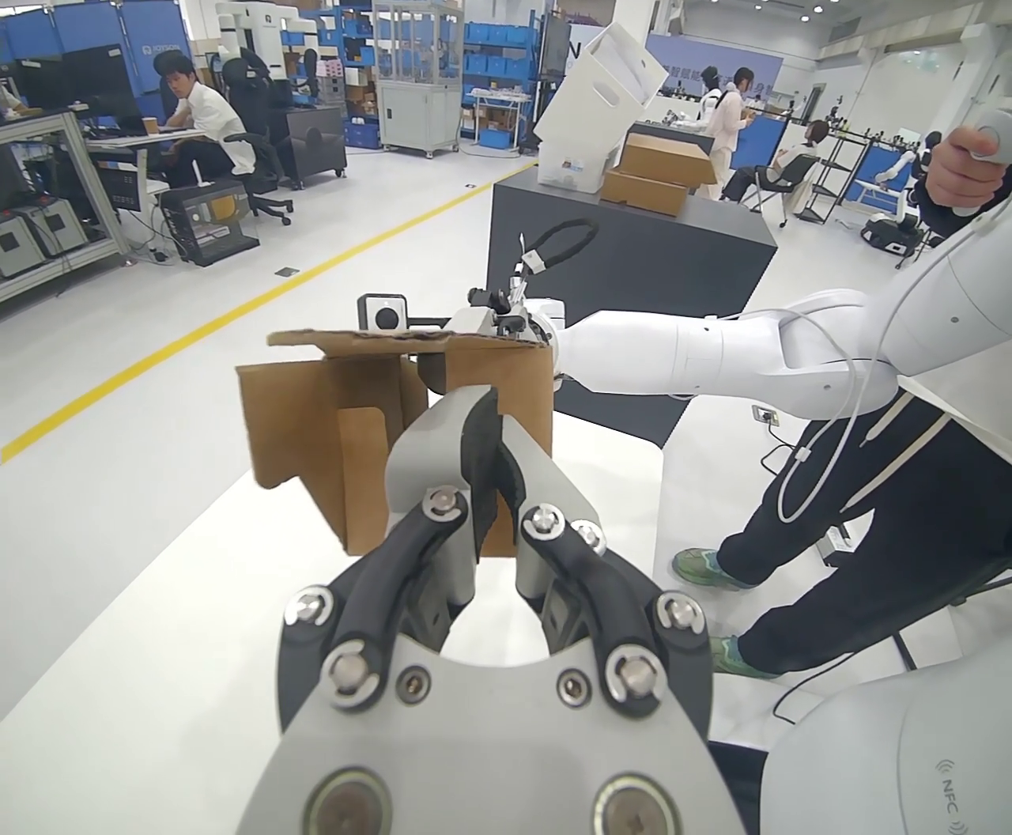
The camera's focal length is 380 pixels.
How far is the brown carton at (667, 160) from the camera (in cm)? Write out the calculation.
True size ≈ 22.8 cm
Endpoints: (622, 151), (713, 171)
Size in the image = √((713 - 622)² + (171 - 151)²) = 93 px
Distance = focal length · true size / size in the image = 380 · 22.8 / 93 = 93.2 cm
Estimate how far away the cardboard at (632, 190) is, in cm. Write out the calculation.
True size ≈ 21.2 cm
Endpoints: (603, 184), (684, 202)
Size in the image = √((684 - 603)² + (202 - 184)²) = 83 px
Distance = focal length · true size / size in the image = 380 · 21.2 / 83 = 97.1 cm
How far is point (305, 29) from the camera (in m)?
3.43
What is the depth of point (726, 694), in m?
0.70
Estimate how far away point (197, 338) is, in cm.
185.8
